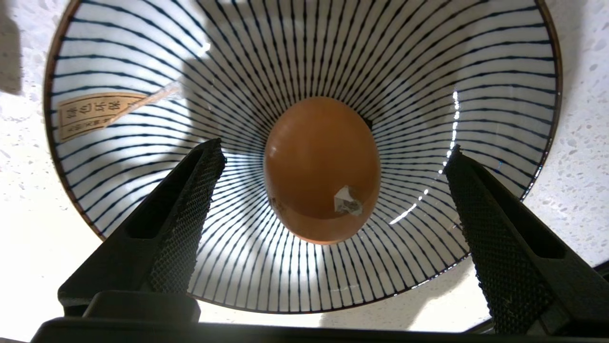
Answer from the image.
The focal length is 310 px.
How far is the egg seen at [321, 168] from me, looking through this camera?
9.7 centimetres
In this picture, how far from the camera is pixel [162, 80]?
11.0 centimetres
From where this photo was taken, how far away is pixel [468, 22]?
10.7 centimetres
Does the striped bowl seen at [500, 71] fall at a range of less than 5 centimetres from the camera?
No
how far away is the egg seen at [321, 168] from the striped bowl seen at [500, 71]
7.8 centimetres
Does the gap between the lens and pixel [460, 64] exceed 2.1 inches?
Yes
